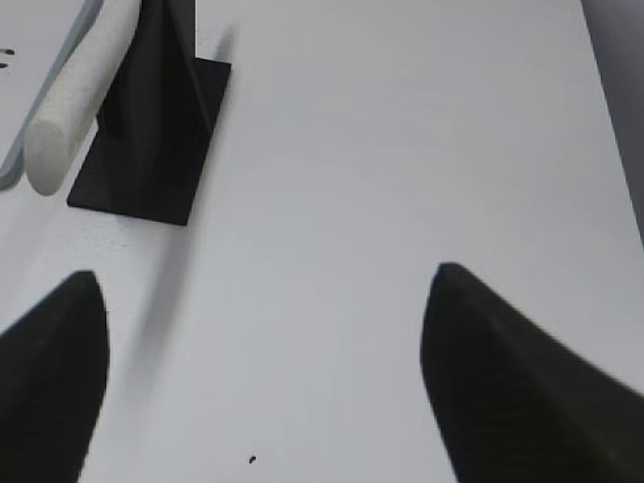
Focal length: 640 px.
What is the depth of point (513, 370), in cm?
8.5
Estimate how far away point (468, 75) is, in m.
0.532
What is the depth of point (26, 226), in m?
0.399
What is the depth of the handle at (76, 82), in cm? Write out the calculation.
Actual size ≈ 2.1 cm
Edges: (59, 74), (104, 96)
Size in the image = √((104 - 59)² + (96 - 74)²) = 50 px
Depth = focal length × actual size / size in the image = 640 × 2.1 / 50 = 26.9 cm
